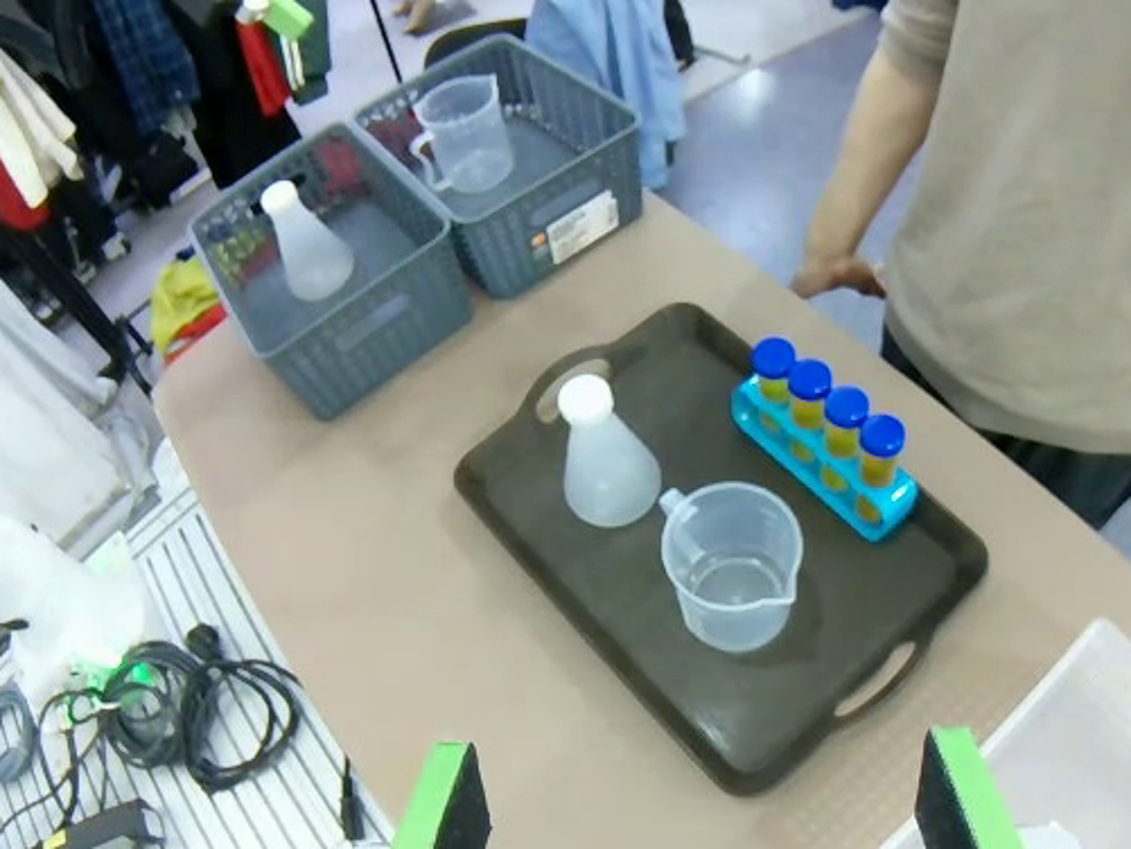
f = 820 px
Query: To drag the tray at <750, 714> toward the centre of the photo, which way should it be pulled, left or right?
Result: left
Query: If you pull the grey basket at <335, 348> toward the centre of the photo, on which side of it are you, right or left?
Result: right
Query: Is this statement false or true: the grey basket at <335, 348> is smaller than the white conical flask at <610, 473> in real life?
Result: false
